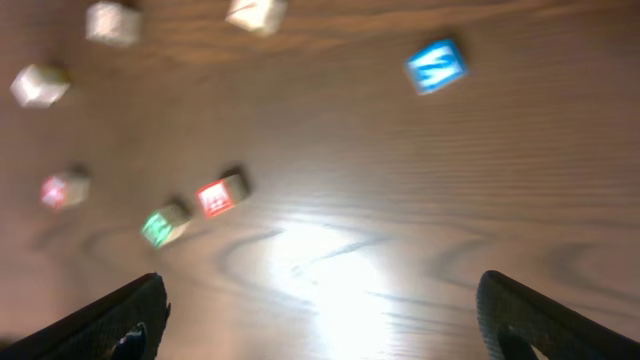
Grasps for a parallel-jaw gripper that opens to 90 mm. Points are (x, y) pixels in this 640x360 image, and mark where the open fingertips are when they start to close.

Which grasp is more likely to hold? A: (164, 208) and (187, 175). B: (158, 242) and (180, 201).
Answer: B

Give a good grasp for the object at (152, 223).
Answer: [[155, 208], [187, 239]]

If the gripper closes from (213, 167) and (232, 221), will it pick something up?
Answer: Yes

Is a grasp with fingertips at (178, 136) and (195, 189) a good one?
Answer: No

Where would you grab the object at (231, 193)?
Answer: [[213, 167], [240, 220]]

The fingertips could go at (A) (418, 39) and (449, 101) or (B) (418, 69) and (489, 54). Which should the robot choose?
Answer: A

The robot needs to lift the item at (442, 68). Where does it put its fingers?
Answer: [[404, 86], [466, 52]]

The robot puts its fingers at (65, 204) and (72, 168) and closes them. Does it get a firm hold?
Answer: Yes

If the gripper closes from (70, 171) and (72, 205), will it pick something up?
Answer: Yes

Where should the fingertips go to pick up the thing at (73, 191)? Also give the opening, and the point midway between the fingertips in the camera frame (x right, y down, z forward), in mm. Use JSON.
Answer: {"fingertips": [[65, 167], [78, 211]], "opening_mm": 58, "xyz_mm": [-312, 14, 408]}

